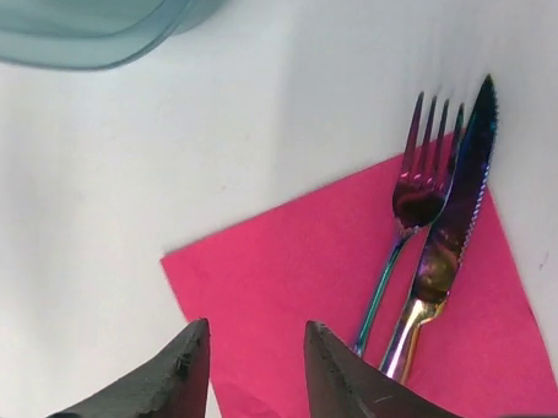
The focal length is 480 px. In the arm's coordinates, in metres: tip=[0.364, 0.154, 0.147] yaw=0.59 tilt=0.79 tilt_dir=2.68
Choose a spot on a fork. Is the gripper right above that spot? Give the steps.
Fork: pixel (422, 186)
Where the gripper would land: (365, 256)
Offset right in the picture ≈ 0.028 m
Offset up in the picture ≈ 0.038 m
Picture right, in the arm's axes = (cos(yaw), sin(yaw)) = (cos(0.59), sin(0.59)) = (0.831, 0.556)
Picture up, in the arm's axes = (-sin(yaw), cos(yaw)) = (-0.556, 0.831)
Move = offset right × picture right + offset up × picture up = 0.028 × (0.831, 0.556) + 0.038 × (-0.556, 0.831) = (0.002, 0.047) m
Target = tip + move = (0.364, 0.154) + (0.002, 0.047) = (0.366, 0.201) m
Distance to move = √(0.002² + 0.047²) = 0.047 m
Lined up (within 0.02 m)? 0.047 ≥ 0.02, so no
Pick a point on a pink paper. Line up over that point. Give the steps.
Pink paper: pixel (305, 260)
Where the gripper would land: (365, 256)
Offset right in the picture ≈ -0.035 m
Offset up in the picture ≈ -0.005 m
Picture right, in the arm's axes = (cos(yaw), sin(yaw)) = (cos(0.59), sin(0.59)) = (0.831, 0.556)
Picture up, in the arm's axes = (-sin(yaw), cos(yaw)) = (-0.556, 0.831)
Move = offset right × picture right + offset up × picture up = -0.035 × (0.831, 0.556) + (-0.005) × (-0.556, 0.831) = (-0.026, -0.024) m
Target = tip + move = (0.364, 0.154) + (-0.026, -0.024) = (0.338, 0.130) m
Distance to move = √((-0.026)² + (-0.024)²) = 0.035 m
Lined up already (within 0.02 m)? 0.035 ≥ 0.02, so no
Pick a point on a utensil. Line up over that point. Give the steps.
Utensil: pixel (449, 233)
Where the gripper would land: (365, 256)
Offset right in the picture ≈ 0.042 m
Offset up in the picture ≈ 0.015 m
Picture right, in the arm's axes = (cos(yaw), sin(yaw)) = (cos(0.59), sin(0.59)) = (0.831, 0.556)
Picture up, in the arm's axes = (-sin(yaw), cos(yaw)) = (-0.556, 0.831)
Move = offset right × picture right + offset up × picture up = 0.042 × (0.831, 0.556) + 0.015 × (-0.556, 0.831) = (0.027, 0.036) m
Target = tip + move = (0.364, 0.154) + (0.027, 0.036) = (0.391, 0.190) m
Distance to move = √(0.027² + 0.036²) = 0.045 m
Lined up already (within 0.02 m)? 0.045 ≥ 0.02, so no
